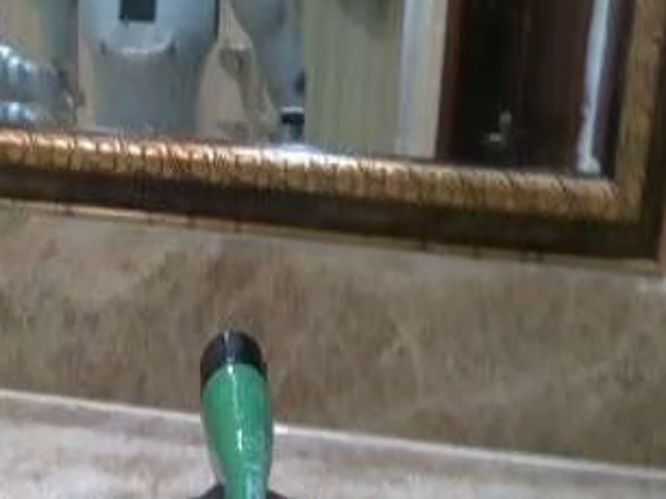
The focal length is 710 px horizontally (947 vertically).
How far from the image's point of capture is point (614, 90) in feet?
2.00

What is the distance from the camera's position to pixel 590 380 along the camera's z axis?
2.064 ft

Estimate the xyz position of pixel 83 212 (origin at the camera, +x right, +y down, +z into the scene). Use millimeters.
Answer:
(-214, -24, 584)

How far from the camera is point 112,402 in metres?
0.60

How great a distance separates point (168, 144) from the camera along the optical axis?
56.6 cm

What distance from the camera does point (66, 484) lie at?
46.8 cm

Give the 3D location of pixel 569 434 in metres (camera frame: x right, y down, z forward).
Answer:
(0.193, 0.117, 0.630)

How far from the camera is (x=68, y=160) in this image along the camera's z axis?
0.56 metres

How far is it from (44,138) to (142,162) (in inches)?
3.26

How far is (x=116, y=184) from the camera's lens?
57.6cm

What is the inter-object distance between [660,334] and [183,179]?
1.326ft

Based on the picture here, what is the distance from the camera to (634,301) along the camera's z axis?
632 millimetres

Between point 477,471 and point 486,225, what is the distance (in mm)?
148

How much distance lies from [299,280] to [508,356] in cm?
17.9

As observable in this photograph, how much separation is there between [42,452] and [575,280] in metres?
0.44

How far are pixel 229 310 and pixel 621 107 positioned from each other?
33.5 cm

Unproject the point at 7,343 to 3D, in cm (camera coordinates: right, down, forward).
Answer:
(-28.8, 6.2, 58.7)

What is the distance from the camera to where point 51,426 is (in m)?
0.55
